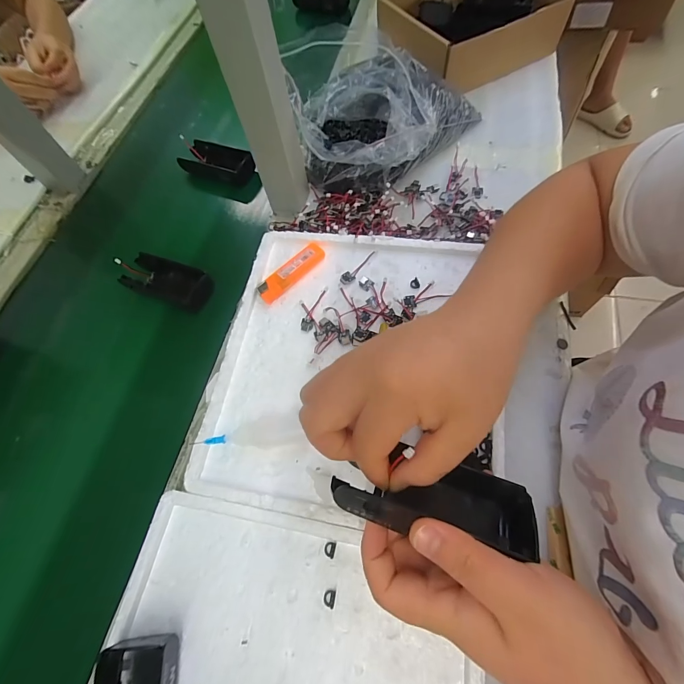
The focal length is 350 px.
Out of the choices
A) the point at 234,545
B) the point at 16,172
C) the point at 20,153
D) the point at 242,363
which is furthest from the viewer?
the point at 16,172

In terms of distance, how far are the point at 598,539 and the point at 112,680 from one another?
1.108 feet

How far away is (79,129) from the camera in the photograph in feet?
1.754

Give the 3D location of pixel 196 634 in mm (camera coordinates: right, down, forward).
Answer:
(-105, 212, 252)

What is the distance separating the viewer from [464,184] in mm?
420

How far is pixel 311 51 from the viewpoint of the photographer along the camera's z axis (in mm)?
367

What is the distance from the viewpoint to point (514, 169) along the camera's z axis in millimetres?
431

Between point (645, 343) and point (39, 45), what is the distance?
0.878 meters

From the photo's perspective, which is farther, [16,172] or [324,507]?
[16,172]

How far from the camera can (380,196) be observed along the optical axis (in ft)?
1.344

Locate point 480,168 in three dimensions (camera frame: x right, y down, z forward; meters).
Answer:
(0.171, -0.215, 0.431)

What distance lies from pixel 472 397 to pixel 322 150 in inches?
13.59

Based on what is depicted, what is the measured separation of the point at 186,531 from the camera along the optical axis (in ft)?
0.917

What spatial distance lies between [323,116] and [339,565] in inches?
18.78

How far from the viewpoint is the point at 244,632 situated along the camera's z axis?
0.249 metres

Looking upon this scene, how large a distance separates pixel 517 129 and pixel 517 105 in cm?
4.8

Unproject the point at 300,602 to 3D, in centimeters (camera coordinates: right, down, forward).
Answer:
(-3.0, 19.0, 25.3)

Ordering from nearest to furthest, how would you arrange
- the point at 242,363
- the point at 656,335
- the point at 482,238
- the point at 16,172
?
the point at 656,335 → the point at 242,363 → the point at 482,238 → the point at 16,172

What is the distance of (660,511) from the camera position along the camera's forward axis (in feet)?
0.562

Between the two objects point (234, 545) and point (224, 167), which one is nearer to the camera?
point (234, 545)

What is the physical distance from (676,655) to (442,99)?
503 millimetres

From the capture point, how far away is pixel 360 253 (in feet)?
1.206

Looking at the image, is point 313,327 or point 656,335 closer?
point 656,335
